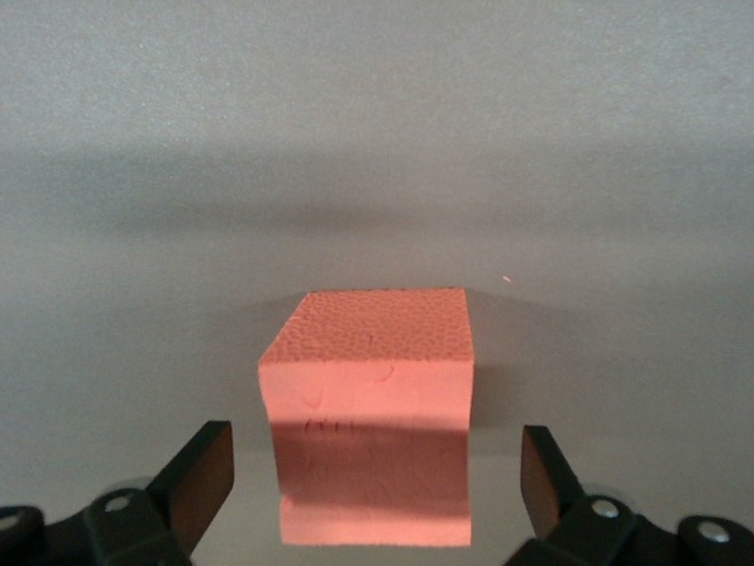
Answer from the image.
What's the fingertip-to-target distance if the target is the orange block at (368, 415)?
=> Something like 3.8 centimetres.
